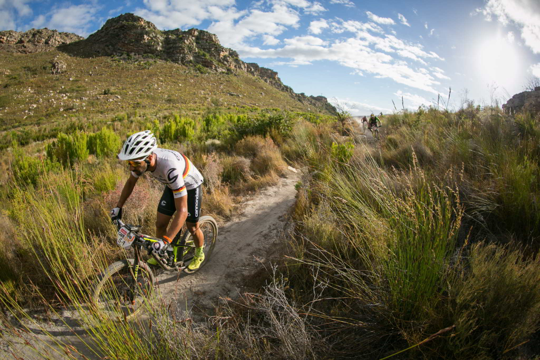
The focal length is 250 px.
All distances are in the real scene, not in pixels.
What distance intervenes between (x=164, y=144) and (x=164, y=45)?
62.3 metres

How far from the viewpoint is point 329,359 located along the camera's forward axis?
190 centimetres

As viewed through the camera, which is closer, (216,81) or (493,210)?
(493,210)

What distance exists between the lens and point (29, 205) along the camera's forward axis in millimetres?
3578

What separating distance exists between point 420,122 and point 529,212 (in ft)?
25.1

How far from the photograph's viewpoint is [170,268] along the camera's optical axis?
133 inches

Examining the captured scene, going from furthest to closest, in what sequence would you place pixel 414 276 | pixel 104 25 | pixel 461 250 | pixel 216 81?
pixel 104 25 → pixel 216 81 → pixel 461 250 → pixel 414 276

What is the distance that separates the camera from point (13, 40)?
54250mm

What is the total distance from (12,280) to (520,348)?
17.2 feet

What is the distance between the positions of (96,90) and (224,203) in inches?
1513

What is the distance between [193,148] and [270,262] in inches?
264

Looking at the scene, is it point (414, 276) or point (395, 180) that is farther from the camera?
point (395, 180)

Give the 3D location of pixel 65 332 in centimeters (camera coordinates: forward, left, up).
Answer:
(266, 220, -165)

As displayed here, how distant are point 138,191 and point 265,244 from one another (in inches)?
101

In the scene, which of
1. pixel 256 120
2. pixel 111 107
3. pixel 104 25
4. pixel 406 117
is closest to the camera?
pixel 256 120

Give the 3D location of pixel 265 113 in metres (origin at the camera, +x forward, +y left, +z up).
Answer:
(11.31, 0.21, 3.03)

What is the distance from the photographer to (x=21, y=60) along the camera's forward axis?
1724 inches

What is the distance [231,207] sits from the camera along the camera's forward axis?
5.45 meters

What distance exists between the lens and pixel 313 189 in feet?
14.3

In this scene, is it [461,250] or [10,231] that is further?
[10,231]

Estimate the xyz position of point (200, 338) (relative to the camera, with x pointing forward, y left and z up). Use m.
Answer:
(2.04, 0.57, -1.30)

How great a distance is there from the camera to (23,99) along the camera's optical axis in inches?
1130

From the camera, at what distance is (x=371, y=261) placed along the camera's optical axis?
272 cm
